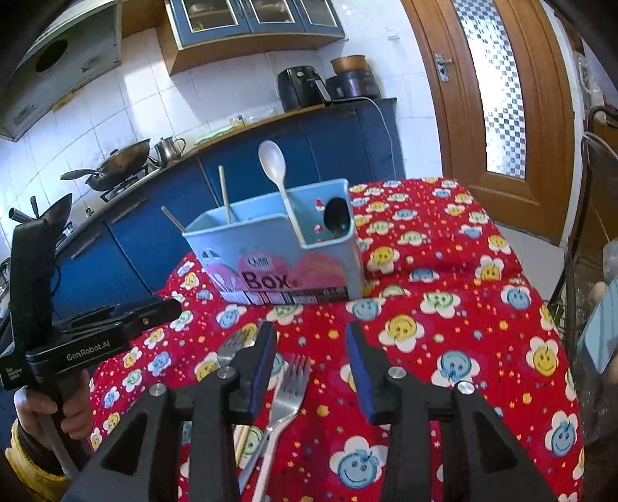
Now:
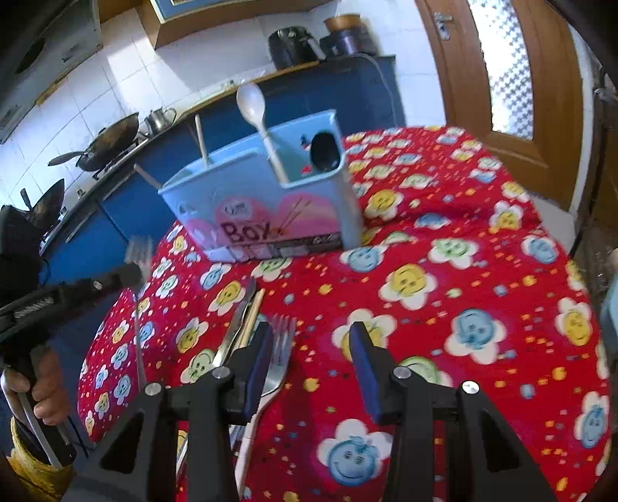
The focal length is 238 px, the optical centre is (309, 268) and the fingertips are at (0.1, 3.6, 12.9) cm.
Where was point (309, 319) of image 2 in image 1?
[320, 359]
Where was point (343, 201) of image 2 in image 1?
[351, 261]
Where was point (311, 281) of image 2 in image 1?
[321, 327]
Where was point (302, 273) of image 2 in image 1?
[313, 319]
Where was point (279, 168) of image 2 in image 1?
[297, 228]
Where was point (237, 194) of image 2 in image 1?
[260, 248]
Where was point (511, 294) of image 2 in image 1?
[487, 337]
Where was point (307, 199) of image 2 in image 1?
[321, 258]
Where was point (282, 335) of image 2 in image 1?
[298, 371]
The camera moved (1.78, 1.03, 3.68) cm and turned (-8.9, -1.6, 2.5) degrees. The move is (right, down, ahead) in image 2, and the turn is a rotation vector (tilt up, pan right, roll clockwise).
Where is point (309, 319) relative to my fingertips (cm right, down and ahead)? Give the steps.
Same point in image 1: (320, 359)
Lens distortion: small
With the camera's turn undone = (320, 359) rotated by (8.9, 1.6, -2.5) degrees = (329, 318)
Shift in x = 329 - 309 = 20 px
Pixels from centre = 329 - 309 = 20 px
Depth = (focal length * move right - pixels from centre * move ahead) / shift = (238 * 1.78 - 20 * 3.68) / 20 = (423.64 - 73.6) / 20 = 350.04 / 20 = 17.5 cm
Right of the camera = (x - centre x) * depth / focal length = (309 - 309) * 17.5 / 238 = 0.0 cm
Down from the camera = (y - centre y) * depth / focal length = (319 - 268) * 17.5 / 238 = 3.8 cm
Offset = (right, down, depth) - fingertips = (0.0, 3.8, 17.5) - (0.1, 3.6, 12.9) = (-0.1, 0.2, 4.6) cm
Would the fingertips close on that exact spot? no
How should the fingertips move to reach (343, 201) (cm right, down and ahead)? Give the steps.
Same point in image 1: (351, 261)
Lens distortion: too large to triangulate
Estimated depth ≈ 18.1 cm
Right of the camera ≈ 2.7 cm
Down from the camera ≈ -5.3 cm
Offset = (right, down, depth) - fingertips = (2.7, -5.3, 18.1) - (0.1, 3.6, 12.9) = (2.6, -8.9, 5.2) cm
Would the fingertips close on that exact spot? no
